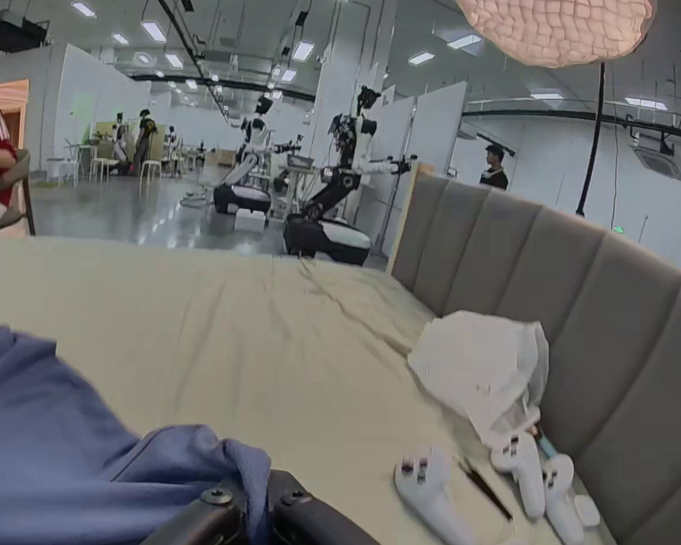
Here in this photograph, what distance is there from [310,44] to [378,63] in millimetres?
1477

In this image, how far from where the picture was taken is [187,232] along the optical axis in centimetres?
286.6

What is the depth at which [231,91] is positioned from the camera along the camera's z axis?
6.229 m

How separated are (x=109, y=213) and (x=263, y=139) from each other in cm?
198.9

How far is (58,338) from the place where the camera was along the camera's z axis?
35.6cm

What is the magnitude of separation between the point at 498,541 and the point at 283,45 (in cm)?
800.2

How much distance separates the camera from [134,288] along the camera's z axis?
22.59 inches

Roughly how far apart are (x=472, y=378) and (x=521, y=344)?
0.367ft

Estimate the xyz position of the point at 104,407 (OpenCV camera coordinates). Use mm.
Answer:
(-258, 143, 278)

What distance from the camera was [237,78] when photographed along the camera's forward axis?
634.5 centimetres

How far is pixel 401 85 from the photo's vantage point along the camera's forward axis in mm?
6662

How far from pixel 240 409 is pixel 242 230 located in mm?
3132

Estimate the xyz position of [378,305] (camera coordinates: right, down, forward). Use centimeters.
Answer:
(9.3, 7.8, 79.8)

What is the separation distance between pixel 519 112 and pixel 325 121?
463.1 centimetres

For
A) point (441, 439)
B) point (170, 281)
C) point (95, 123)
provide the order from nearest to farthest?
point (441, 439) → point (170, 281) → point (95, 123)

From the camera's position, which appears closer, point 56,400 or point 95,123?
point 56,400

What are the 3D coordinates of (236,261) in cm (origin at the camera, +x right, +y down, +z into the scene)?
(-27.8, -3.4, 87.1)

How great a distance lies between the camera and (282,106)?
6452mm

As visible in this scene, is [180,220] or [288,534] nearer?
[288,534]

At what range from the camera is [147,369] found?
1.207 feet

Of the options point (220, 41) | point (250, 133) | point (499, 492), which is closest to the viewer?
point (499, 492)

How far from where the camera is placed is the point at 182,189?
4.961 metres

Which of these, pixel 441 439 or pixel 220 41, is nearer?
pixel 441 439
